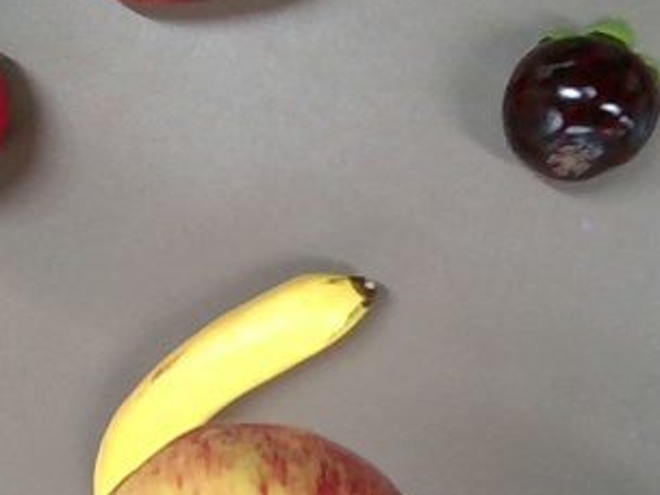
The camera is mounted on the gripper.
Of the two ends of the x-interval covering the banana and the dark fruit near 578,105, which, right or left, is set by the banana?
left
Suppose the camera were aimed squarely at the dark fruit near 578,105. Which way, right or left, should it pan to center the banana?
left
